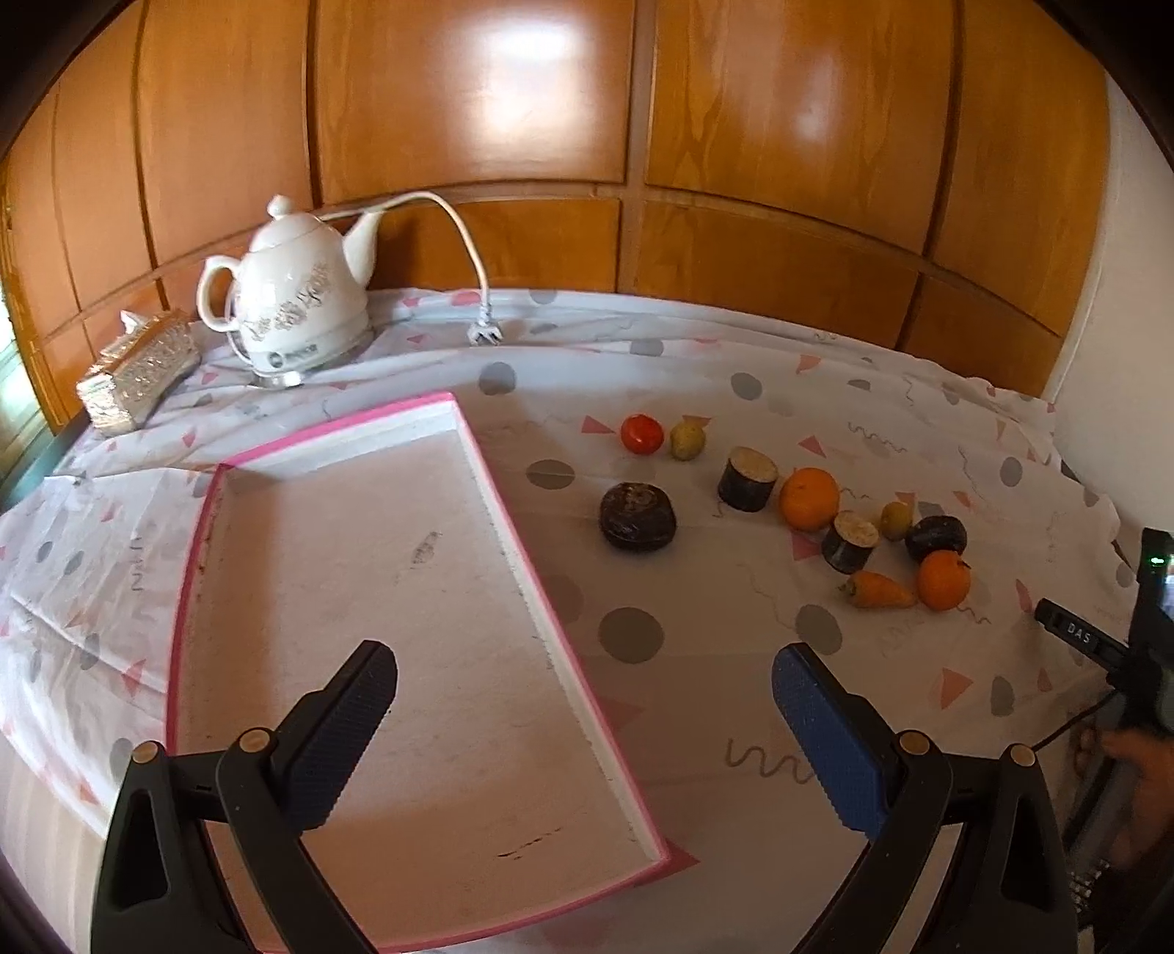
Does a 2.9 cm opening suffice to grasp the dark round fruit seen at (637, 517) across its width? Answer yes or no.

no

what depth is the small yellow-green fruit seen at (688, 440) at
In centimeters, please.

Roughly 29.3 cm from the viewpoint.

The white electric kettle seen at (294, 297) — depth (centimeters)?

The camera is 32.4 cm from the white electric kettle seen at (294, 297).

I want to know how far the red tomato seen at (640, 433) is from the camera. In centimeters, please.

Close to 29.2 cm.

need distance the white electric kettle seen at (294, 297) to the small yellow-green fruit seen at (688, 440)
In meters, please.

Roughly 0.375 m in a straight line.

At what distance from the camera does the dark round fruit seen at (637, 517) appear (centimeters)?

That's 23.2 cm.

